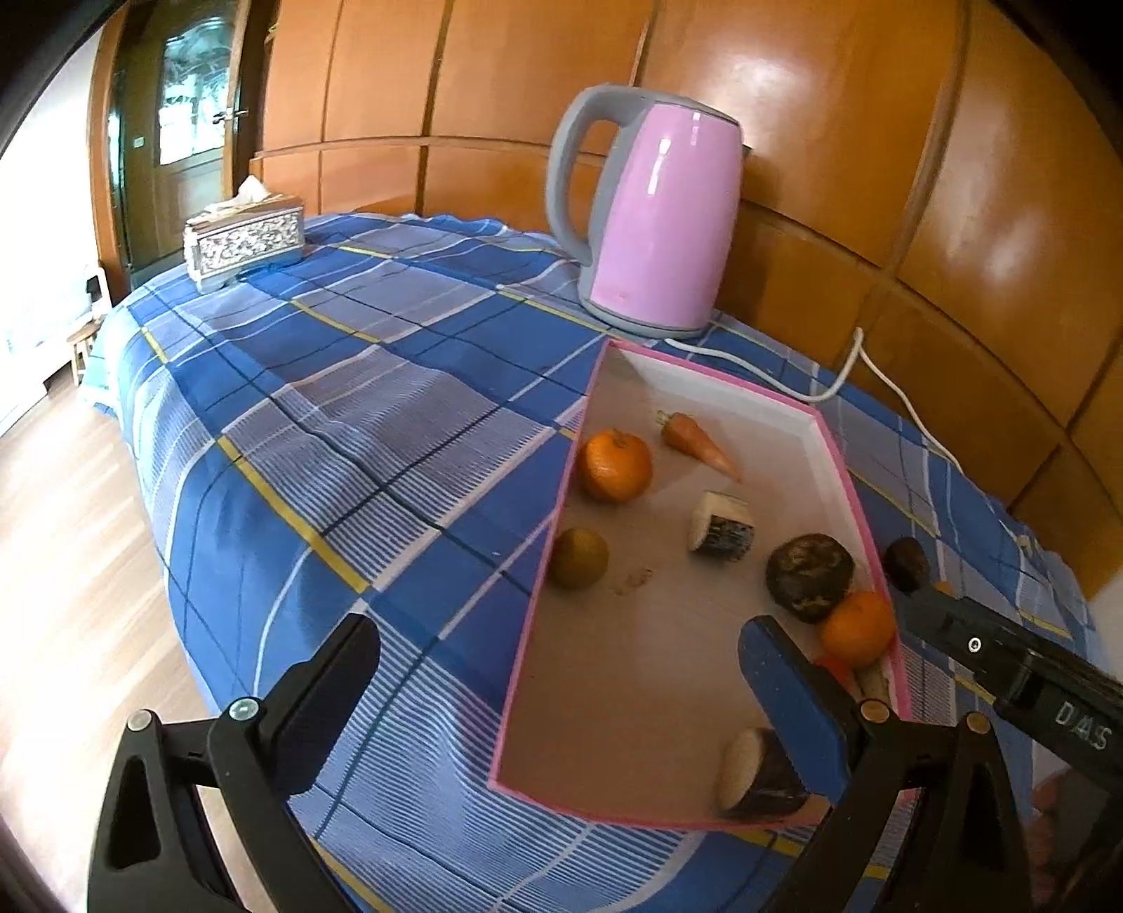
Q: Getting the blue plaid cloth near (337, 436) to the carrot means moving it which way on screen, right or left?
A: right
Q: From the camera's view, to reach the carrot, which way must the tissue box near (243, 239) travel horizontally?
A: right
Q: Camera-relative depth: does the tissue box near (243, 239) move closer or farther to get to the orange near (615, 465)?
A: closer
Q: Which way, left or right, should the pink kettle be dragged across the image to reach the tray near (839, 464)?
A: right
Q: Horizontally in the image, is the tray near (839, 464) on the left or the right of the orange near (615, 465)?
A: right
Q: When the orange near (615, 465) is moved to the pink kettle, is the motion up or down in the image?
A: up
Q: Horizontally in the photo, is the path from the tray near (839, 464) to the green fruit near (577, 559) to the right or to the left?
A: left
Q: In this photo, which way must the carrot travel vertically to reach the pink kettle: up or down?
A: up
